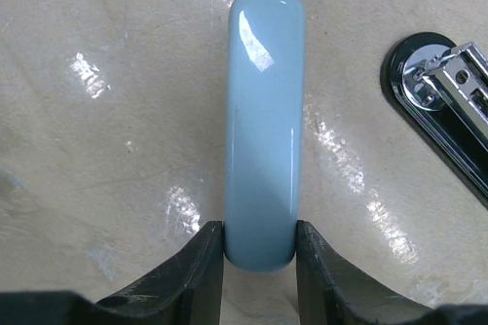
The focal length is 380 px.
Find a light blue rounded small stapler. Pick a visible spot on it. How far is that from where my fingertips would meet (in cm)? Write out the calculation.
Where the fingertips would meet: pixel (260, 230), depth ~ 14.9 cm
Light blue rounded small stapler: pixel (266, 21), depth ~ 12.7 cm
Forward = object depth - fingertip depth = 12.7 - 14.9 = -2.2 cm
Right of the fingertips ~ 0.2 cm
Down from the fingertips ~ -7.2 cm
Total distance = sqrt(forward**2 + right**2 + down**2) = sqrt((-2.2)**2 + 0.2**2 + (-7.2)**2) = 7.5 cm
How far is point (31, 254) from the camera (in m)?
0.178
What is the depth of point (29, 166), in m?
0.173
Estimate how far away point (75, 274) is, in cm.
18.0
